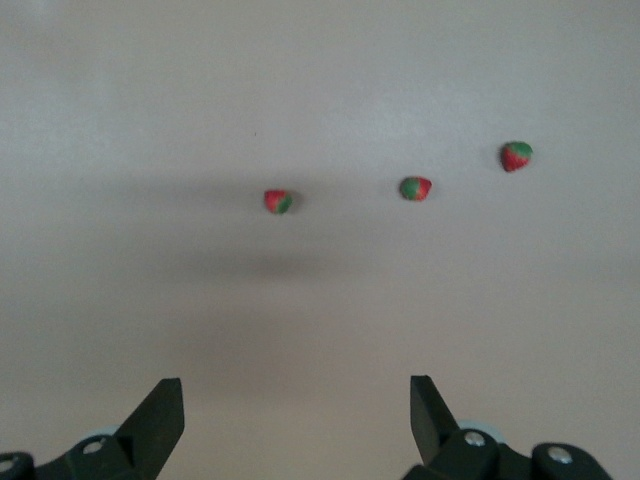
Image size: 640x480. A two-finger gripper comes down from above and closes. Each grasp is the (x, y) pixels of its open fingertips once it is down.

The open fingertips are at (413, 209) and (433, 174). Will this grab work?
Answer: Yes

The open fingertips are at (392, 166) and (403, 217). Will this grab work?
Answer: No

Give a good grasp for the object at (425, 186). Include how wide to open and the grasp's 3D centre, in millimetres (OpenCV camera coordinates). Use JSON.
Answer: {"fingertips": [[407, 211], [426, 164]], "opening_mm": 63, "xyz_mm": [119, -67, 491]}

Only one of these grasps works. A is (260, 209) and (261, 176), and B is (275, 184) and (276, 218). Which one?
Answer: B

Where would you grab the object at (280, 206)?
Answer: [[266, 183], [289, 218]]

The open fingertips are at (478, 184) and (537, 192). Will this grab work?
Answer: No

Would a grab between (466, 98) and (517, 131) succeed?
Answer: No

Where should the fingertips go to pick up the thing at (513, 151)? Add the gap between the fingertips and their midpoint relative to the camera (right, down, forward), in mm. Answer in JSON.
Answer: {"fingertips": [[493, 155], [533, 159]], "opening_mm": 48, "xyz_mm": [235, -103, 473]}

